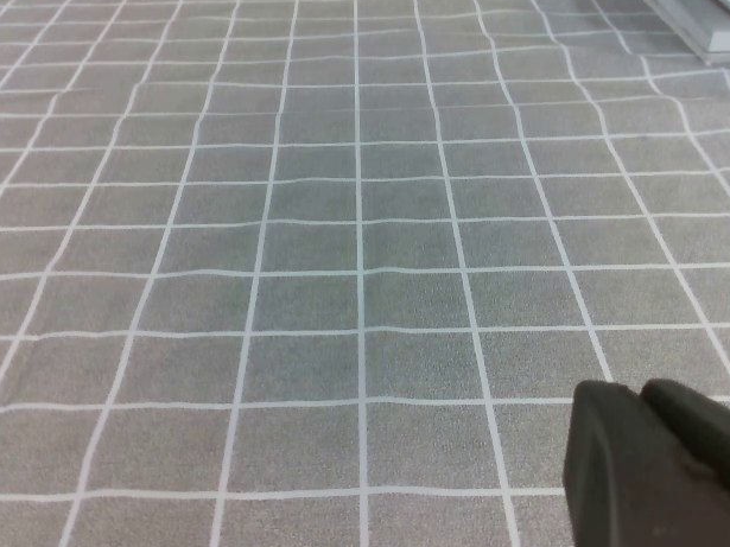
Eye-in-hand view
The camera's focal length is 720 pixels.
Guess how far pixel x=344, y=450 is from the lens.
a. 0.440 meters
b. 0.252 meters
b
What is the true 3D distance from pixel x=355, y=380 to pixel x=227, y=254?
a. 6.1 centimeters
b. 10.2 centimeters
b
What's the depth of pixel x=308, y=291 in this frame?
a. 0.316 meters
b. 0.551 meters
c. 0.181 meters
a
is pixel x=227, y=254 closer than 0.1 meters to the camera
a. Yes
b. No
b
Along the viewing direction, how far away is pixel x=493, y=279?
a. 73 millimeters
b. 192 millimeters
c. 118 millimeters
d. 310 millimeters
d
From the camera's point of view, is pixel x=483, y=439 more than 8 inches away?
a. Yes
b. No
a
